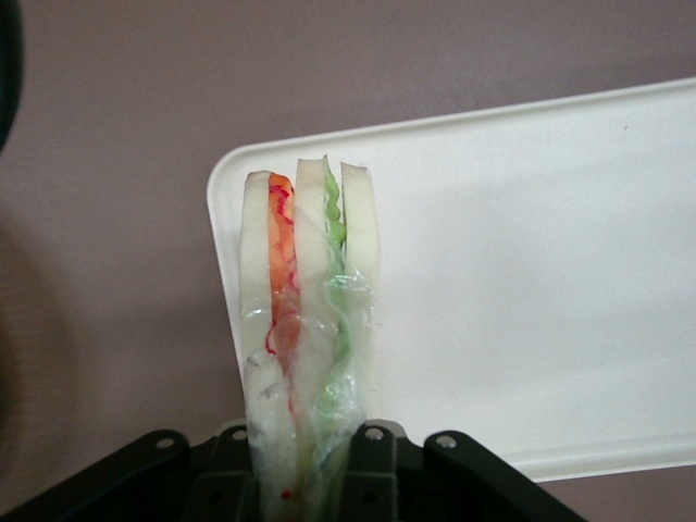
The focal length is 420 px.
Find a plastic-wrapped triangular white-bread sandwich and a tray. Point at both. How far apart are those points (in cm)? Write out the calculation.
Plastic-wrapped triangular white-bread sandwich: at (308, 261), depth ≈ 14.3 cm
Tray: at (535, 325), depth ≈ 30.0 cm
Difference in the image plane ≈ 15.3 cm
Depth difference = 30.0 - 14.3 = 15.7 cm
Distance = √(difference in the image plane² + depth difference²) = √(15.3² + 15.7²) = 21.9 cm
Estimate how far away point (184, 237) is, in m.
0.30
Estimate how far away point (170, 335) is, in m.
0.31
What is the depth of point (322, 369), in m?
0.12
